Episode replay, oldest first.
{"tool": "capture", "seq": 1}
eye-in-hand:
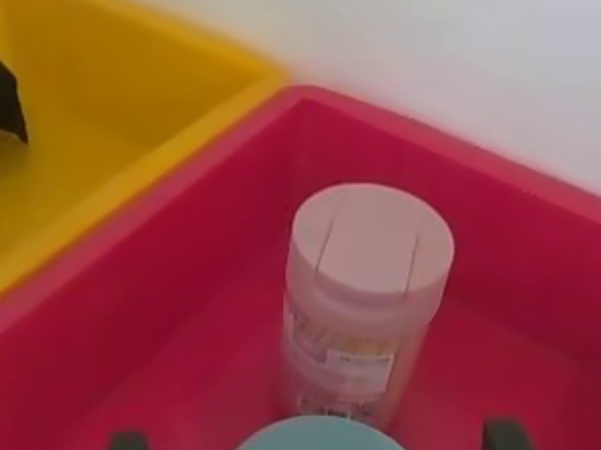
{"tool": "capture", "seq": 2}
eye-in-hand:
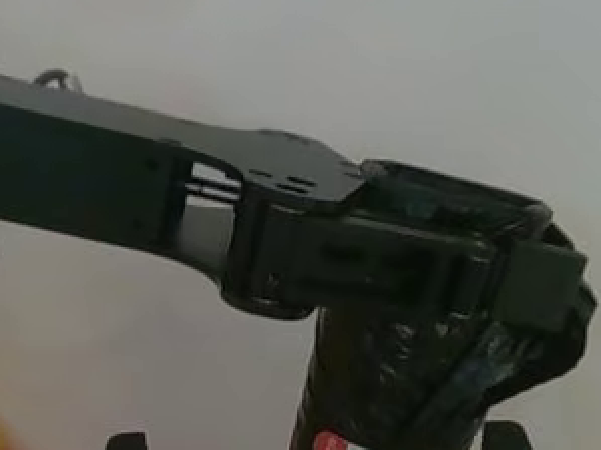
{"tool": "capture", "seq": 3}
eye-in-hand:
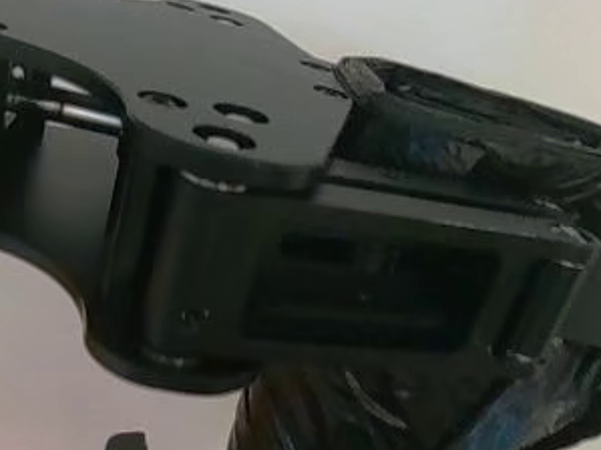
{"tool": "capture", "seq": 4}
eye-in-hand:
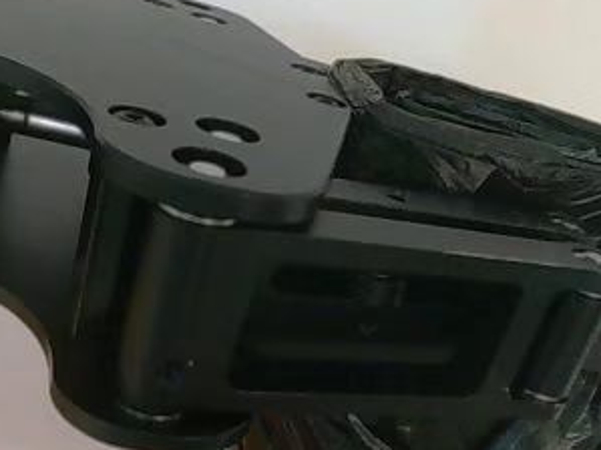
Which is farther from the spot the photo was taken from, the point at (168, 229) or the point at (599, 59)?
The point at (599, 59) is the farther one.
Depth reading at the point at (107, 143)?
Maybe 6.4 cm.
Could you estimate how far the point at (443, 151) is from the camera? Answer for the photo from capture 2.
Its depth is about 31.2 cm.
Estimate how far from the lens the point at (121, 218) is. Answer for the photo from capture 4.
6.6 cm or so.
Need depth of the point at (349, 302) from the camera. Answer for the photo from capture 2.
Roughly 15.8 cm.
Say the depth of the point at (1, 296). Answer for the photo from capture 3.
30.2 cm from the camera.
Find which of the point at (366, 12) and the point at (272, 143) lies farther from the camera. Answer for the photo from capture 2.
The more distant is the point at (366, 12).
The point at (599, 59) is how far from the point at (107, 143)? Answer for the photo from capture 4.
About 17.7 cm.
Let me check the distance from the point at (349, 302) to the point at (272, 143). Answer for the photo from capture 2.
Approximately 4.6 cm.
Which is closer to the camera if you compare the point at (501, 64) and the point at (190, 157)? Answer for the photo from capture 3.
The point at (190, 157), I think.
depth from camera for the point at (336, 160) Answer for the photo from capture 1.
Somewhere near 31.8 cm.
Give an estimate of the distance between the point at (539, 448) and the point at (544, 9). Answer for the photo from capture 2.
My estimate is 16.6 cm.
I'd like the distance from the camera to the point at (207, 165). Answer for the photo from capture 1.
Estimated at 27.5 cm.
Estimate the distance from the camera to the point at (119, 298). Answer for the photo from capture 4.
Maybe 6.9 cm.
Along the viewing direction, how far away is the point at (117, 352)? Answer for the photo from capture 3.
Around 7.6 cm.
